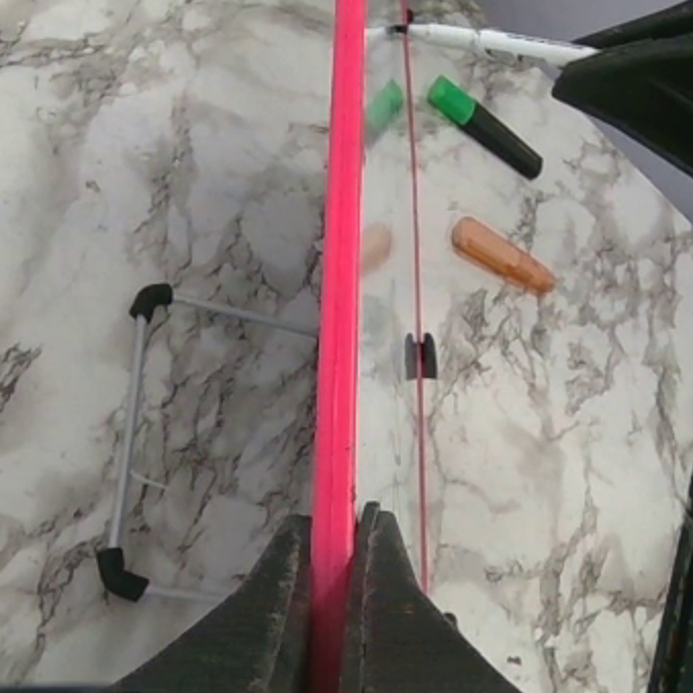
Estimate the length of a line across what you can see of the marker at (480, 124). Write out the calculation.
Actual size ≈ 10.5 cm
Edges: (432, 86), (539, 172)
Size in the image = √((539 - 432)² + (172 - 86)²) = 137 px
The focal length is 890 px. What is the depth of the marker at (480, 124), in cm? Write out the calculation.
Distance = focal length · actual size / size in the image = 890 · 10.5 / 137 = 68.2 cm
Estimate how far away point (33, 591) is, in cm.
34.5
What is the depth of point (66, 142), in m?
0.447
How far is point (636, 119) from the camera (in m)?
0.348
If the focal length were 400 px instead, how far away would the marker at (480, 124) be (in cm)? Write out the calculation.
Distance = focal length · actual size / size in the image = 400 · 10.5 / 137 = 30.7 cm
